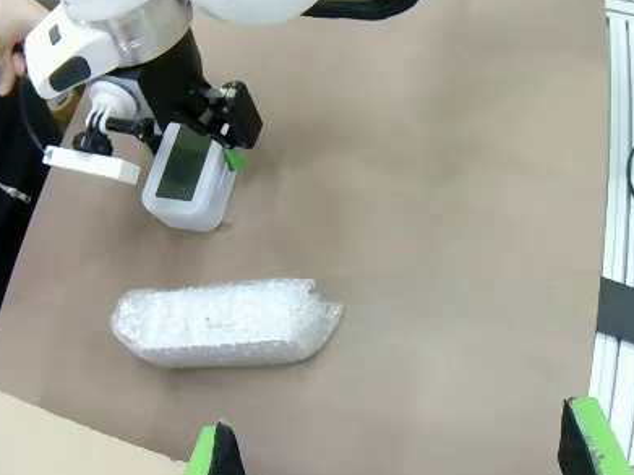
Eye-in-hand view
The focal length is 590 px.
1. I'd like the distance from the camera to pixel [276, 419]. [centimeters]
49.1 cm
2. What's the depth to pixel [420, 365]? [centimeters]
48.5 cm
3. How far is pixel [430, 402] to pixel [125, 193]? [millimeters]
376 mm
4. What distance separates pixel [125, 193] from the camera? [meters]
0.605 m
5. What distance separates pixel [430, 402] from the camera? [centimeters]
47.2 cm
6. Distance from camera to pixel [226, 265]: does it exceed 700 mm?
no
